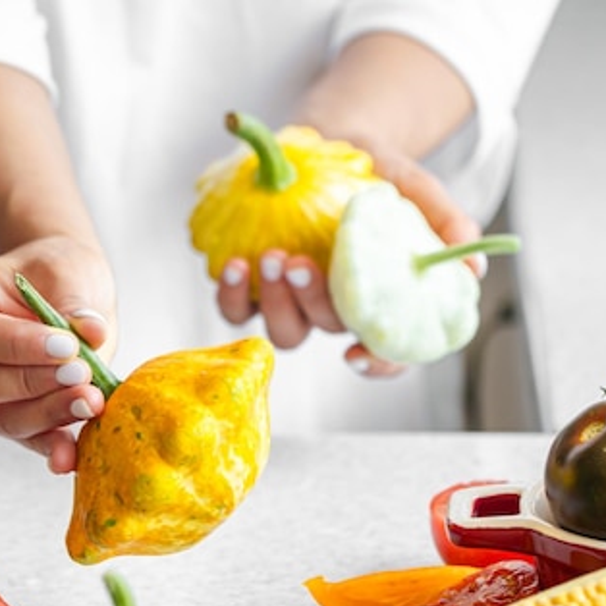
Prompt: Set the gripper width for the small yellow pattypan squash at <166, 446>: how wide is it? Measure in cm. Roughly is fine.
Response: That'd be about 11 cm.

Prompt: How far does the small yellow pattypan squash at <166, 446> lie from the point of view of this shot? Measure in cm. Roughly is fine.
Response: Close to 98 cm.

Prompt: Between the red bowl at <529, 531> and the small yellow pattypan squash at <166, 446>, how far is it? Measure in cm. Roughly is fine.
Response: About 14 cm.

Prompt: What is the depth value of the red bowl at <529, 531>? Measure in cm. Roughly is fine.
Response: I'd say 101 cm.

